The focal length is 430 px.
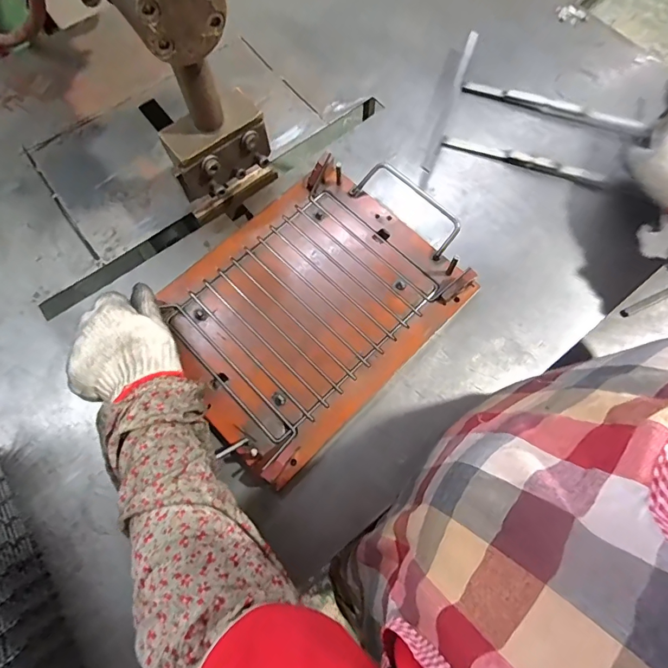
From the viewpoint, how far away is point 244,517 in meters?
0.308

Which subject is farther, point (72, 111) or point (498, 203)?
point (72, 111)

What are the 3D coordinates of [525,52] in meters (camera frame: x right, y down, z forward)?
(0.264, -0.388, 0.599)

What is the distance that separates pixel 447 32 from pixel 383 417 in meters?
0.560

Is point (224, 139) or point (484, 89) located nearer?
point (224, 139)

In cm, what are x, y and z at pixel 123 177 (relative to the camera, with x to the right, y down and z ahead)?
(-27.0, -20.1, 55.5)

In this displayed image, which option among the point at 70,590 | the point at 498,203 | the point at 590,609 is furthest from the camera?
the point at 498,203

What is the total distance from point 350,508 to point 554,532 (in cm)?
26.9

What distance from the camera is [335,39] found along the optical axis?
2.027ft

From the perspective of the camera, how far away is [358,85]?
59.6 centimetres

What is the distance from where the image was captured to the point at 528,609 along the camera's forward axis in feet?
0.520

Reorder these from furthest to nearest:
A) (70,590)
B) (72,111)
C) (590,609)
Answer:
(72,111) > (70,590) > (590,609)

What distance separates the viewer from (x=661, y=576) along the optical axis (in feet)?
0.460

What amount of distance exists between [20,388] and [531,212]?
0.615 metres

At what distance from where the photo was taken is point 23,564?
1.289 ft

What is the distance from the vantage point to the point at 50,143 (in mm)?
570

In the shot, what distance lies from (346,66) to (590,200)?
1.221ft

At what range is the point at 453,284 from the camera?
0.464 metres

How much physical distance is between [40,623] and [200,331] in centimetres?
29.3

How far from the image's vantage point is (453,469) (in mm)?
247

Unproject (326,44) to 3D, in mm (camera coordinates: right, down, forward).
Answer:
(-11, -412, 617)

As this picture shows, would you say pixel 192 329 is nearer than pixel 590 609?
No

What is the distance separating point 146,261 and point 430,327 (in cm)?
34.2
